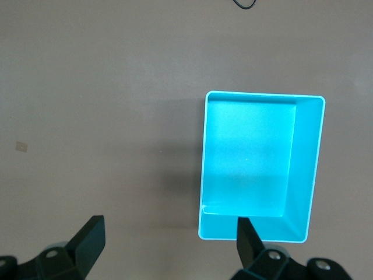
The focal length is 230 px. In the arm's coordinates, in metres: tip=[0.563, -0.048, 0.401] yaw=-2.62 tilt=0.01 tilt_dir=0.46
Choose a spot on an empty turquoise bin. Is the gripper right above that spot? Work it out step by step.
Empty turquoise bin: at (309, 169)
Going straight down, the gripper lands at: (184, 146)
Error right in the image ≈ 0.274 m
Error up in the image ≈ -0.043 m
Image right, in the arm's axes = (cos(yaw), sin(yaw)) = (cos(-2.62), sin(-2.62)) = (-0.867, -0.498)
Image up, in the arm's axes = (-sin(yaw), cos(yaw)) = (0.498, -0.867)
Move = error right · image right + error up · image up = 0.274 · (-0.867, -0.498) + (-0.043) · (0.498, -0.867) = (-0.259, -0.099) m
New position = tip + move = (0.563, -0.048) + (-0.259, -0.099) = (0.304, -0.147) m
Distance to move = √((-0.259)² + (-0.099)²) = 0.277 m
Lined up (within 0.02 m)? 0.277 ≥ 0.02, so no
